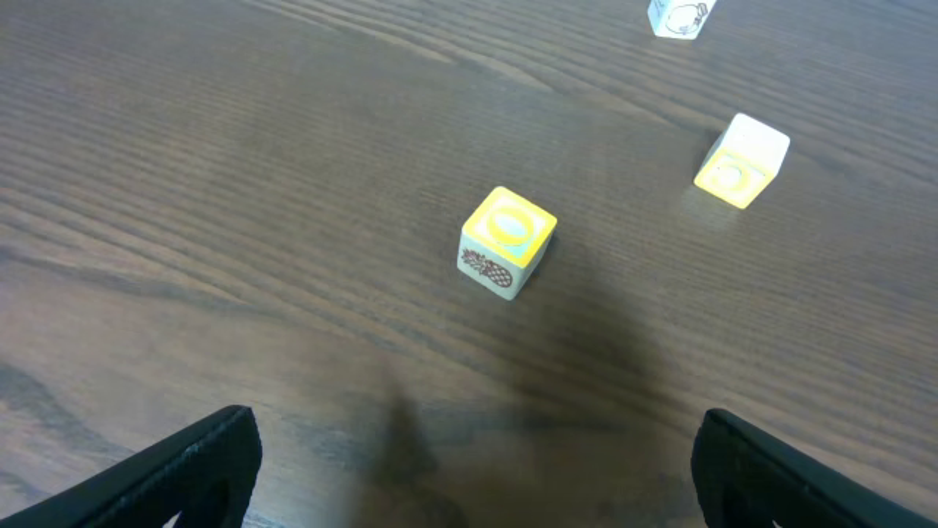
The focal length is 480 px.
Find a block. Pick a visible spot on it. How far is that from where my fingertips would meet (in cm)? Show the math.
Where the fingertips would meet: at (468, 433), depth ≈ 9.5 cm
Block: at (509, 226), depth ≈ 19.2 cm
Ahead = object depth − fingertip depth = 19.2 − 9.5 = 9.7 cm
Right of the fingertips ≈ 1.6 cm
Down from the fingertips ≈ -4.9 cm
Distance = √(ahead² + right² + down²) = √(9.7² + 1.6² + (-4.9)²) = 11.0 cm
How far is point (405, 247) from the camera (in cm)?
21.8
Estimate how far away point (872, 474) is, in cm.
18.8
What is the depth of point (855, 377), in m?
0.21
